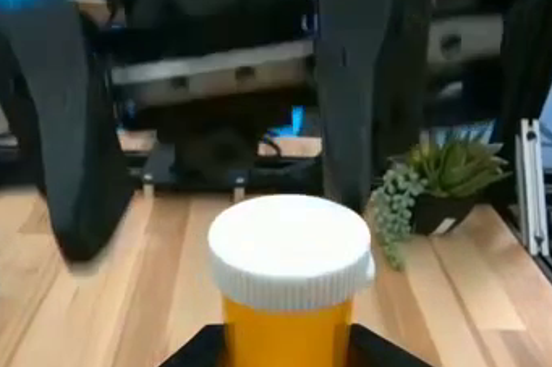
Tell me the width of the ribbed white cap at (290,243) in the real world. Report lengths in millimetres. 25 mm wide.
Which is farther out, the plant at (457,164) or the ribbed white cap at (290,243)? It's the plant.
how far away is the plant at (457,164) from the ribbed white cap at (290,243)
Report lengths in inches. ~19.3 in
